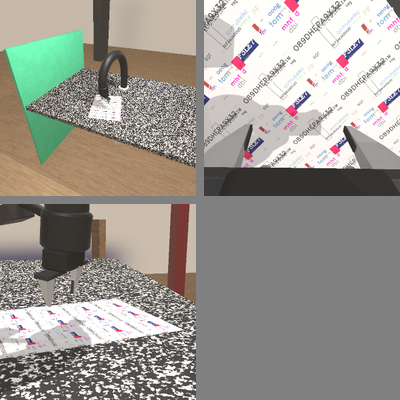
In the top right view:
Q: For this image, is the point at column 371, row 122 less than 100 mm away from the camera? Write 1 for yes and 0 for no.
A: 0
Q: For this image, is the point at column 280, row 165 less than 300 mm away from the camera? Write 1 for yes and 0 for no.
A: 1
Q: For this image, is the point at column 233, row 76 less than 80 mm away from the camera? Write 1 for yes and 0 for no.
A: 0
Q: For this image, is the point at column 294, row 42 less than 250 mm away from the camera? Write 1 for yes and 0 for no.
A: 1
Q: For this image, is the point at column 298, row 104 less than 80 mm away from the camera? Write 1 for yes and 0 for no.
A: 0
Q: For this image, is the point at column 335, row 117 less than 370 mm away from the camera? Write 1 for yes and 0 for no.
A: 1
